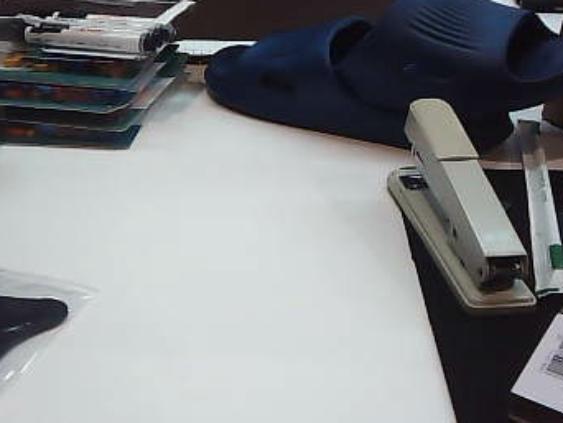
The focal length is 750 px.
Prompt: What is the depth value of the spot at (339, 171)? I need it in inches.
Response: Roughly 21.5 in.

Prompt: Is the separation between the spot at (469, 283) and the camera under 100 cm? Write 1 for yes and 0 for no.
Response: 1

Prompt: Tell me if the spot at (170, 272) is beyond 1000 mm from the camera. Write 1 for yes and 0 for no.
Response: 0

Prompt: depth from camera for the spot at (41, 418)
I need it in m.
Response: Estimated at 0.326 m.

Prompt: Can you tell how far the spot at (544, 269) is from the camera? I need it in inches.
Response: Maybe 16.7 in.

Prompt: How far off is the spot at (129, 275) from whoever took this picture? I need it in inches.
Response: It's 16.7 in away.

